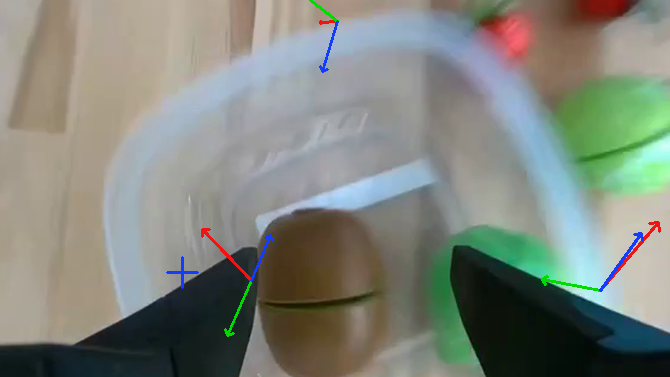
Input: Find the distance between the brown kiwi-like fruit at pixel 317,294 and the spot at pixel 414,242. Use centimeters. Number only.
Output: 6.8
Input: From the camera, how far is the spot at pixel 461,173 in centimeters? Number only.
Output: 18.8
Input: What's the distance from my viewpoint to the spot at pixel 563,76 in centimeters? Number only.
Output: 19.2
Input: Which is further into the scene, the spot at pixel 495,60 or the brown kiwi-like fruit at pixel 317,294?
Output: spot at pixel 495,60
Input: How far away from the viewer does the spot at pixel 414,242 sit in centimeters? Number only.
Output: 18.6
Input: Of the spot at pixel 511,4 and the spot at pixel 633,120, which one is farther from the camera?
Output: spot at pixel 511,4
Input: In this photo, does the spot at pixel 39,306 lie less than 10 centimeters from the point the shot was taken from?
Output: no
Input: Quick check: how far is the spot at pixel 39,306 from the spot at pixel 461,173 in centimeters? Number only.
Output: 21.6
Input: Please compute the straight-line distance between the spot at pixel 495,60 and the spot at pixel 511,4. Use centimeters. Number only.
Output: 3.1
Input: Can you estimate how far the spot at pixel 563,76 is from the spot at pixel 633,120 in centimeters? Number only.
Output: 4.9
